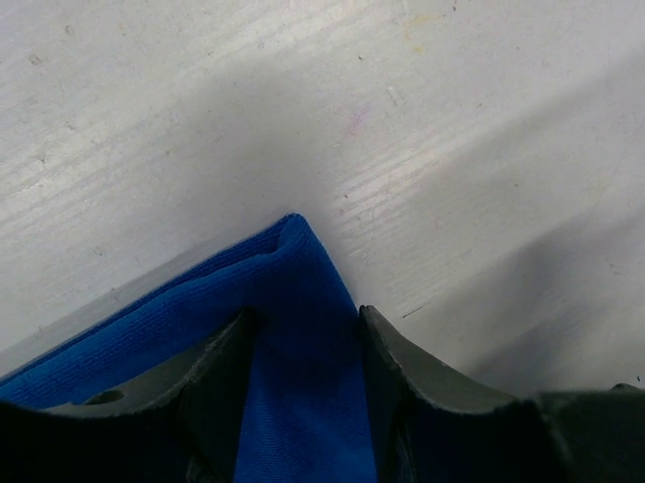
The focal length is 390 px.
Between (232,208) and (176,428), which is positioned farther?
(232,208)

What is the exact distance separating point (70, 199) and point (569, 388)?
0.795 ft

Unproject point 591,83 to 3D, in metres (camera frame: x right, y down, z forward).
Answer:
(0.099, -0.062, 0.147)

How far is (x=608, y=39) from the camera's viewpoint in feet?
0.469

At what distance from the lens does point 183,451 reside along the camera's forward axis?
0.226ft

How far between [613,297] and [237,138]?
186 mm

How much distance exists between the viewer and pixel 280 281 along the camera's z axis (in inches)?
5.74

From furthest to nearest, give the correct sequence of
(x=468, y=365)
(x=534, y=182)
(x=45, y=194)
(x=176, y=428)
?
(x=468, y=365) → (x=534, y=182) → (x=45, y=194) → (x=176, y=428)

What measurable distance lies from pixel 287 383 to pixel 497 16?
0.523 feet

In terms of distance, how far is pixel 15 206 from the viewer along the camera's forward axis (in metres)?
0.128

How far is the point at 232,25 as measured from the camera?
121 mm

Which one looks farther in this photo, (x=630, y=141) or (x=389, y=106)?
(x=630, y=141)

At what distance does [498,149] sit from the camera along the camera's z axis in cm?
15.0

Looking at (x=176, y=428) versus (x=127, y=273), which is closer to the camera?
(x=176, y=428)

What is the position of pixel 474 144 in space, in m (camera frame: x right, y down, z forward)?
(0.055, -0.038, 0.148)

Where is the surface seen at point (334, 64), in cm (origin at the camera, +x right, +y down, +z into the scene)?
(0.2, -6.0, 13.0)

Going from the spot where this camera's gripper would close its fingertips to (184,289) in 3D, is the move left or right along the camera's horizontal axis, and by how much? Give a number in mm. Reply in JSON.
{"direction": "left", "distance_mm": 44}

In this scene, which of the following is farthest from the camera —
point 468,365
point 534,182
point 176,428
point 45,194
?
point 468,365

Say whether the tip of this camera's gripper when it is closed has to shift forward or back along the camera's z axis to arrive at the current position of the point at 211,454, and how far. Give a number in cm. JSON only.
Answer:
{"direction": "back", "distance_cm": 6.3}

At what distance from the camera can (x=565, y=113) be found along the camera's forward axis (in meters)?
0.150

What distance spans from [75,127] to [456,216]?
0.138 metres

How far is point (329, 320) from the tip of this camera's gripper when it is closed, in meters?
0.013

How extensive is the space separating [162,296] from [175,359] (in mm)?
55

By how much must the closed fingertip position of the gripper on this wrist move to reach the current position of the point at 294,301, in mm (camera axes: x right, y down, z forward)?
(-5, -3, 2)

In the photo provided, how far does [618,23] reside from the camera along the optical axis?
0.141 meters

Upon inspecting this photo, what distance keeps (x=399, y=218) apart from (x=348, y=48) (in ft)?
0.208

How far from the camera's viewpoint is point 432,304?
17.0 centimetres
